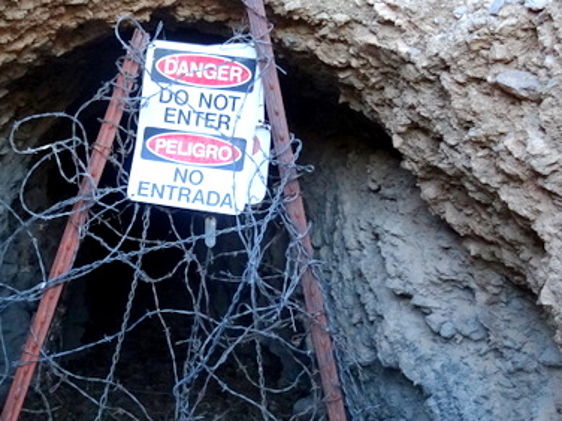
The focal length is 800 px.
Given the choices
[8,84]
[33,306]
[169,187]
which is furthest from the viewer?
[33,306]

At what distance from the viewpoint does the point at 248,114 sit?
270 centimetres

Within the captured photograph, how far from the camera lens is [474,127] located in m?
2.79

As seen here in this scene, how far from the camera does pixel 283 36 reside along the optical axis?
315cm

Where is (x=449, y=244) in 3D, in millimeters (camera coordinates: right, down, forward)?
(647, 132, 3236)

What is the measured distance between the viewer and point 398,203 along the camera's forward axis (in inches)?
135

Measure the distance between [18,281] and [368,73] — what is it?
1981 millimetres

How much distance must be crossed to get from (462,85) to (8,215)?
2.01 metres

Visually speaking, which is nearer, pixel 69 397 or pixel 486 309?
pixel 486 309

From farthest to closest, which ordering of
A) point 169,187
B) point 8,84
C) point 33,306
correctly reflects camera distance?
point 33,306 → point 8,84 → point 169,187

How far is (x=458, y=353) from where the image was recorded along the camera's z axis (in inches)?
127

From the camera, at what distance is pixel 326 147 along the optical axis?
3.85 metres

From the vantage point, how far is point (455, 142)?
2871 mm

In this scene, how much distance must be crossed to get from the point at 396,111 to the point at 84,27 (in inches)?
50.2

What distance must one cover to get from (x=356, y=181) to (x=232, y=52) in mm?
1125

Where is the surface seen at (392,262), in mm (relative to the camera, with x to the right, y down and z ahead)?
(447, 211, 3352)

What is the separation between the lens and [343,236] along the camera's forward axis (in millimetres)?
3694

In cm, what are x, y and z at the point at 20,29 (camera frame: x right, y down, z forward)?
(-99, -69, 293)

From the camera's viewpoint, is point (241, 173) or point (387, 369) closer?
point (241, 173)

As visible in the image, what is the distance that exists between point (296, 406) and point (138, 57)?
2.29 meters

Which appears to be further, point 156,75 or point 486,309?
point 486,309

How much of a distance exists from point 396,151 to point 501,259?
69 cm

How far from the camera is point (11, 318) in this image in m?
3.82
